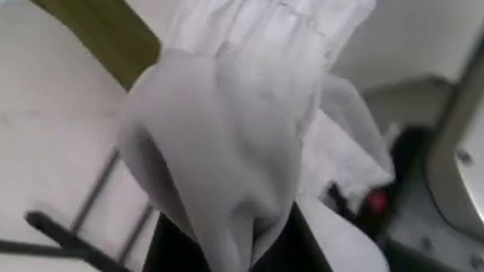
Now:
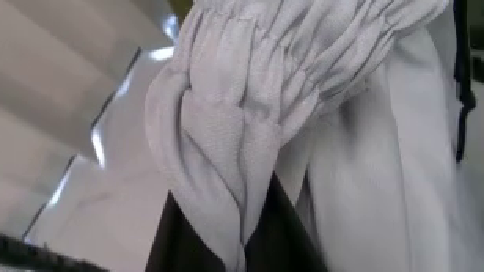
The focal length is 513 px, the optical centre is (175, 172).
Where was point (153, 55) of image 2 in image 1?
out of view
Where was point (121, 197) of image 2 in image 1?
out of view
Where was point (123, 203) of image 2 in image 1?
out of view
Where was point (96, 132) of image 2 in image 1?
out of view
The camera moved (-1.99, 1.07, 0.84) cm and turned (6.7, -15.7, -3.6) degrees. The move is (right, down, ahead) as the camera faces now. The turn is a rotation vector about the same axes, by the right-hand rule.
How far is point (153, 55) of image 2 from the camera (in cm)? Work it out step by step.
Same point in image 1: out of view, so can't triangulate
Depth by eye ≈ 162.8 cm
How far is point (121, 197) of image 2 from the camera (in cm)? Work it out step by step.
Same point in image 1: out of view, so can't triangulate
Depth by eye ≈ 149.9 cm
